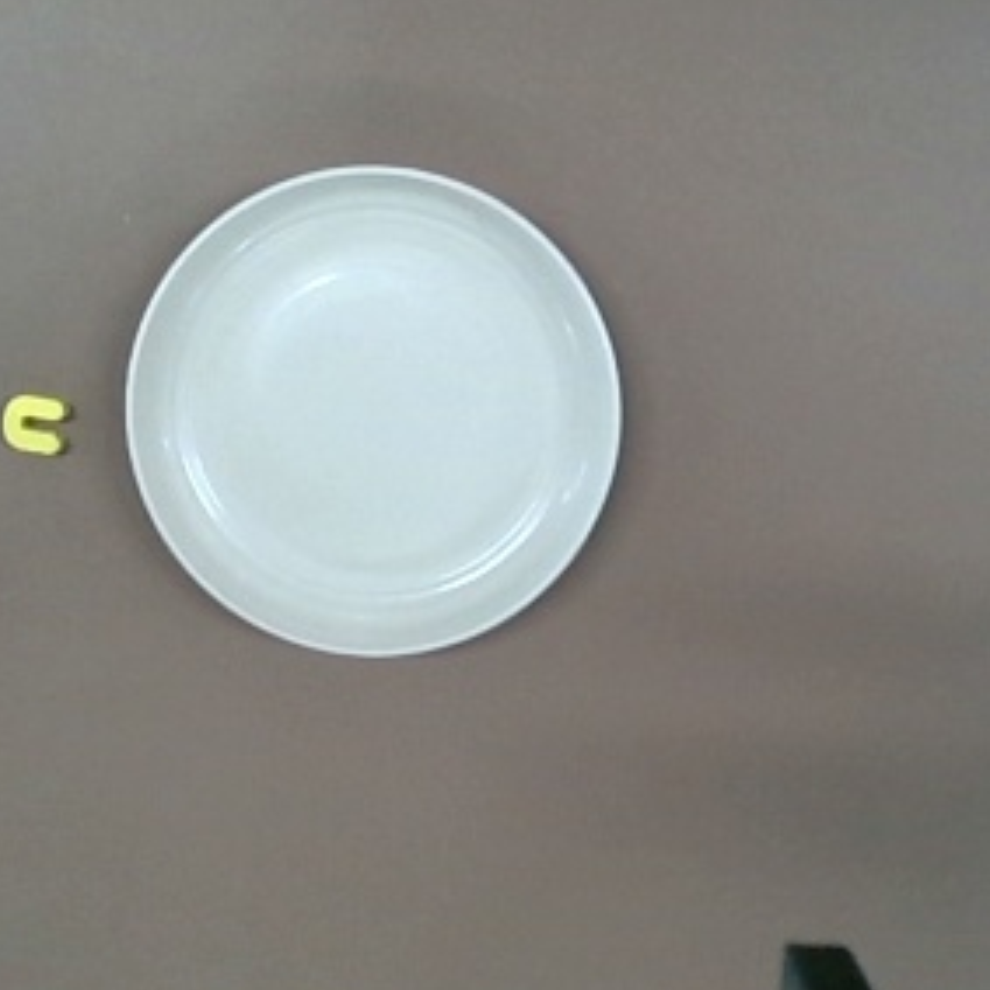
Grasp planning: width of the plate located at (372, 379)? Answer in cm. 19.8 cm
